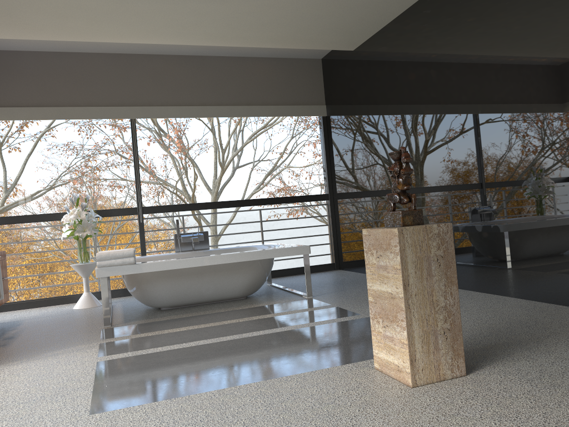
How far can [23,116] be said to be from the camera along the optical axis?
18.8 feet

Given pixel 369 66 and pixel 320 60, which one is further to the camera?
pixel 320 60

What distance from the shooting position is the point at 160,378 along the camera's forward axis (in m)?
2.60

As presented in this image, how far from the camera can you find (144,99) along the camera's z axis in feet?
20.3

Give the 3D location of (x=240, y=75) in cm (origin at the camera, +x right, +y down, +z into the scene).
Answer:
(-58, -178, 660)

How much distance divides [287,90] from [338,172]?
1.34 metres

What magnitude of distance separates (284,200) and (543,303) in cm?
376

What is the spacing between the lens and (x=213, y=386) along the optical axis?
7.87 feet

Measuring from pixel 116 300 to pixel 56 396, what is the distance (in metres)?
3.41

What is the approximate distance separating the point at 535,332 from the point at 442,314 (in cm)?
103

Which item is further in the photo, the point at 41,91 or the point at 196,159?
the point at 196,159

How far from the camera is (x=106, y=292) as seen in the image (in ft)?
13.7

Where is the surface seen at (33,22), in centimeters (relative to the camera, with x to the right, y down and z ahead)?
(-232, -172, 454)

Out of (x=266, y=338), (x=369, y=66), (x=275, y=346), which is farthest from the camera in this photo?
(x=369, y=66)

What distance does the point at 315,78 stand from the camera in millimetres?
6956

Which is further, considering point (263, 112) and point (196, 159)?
point (196, 159)

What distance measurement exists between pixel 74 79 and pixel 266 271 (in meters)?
3.34

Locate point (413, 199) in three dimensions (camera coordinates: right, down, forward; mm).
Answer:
(609, -44, 2321)

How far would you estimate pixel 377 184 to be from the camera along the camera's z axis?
5798 mm

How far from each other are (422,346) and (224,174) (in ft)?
20.9

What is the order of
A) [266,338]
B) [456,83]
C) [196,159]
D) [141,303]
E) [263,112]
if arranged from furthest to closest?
[196,159]
[263,112]
[141,303]
[456,83]
[266,338]

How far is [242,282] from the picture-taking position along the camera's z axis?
15.9 ft

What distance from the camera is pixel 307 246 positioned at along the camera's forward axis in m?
4.78
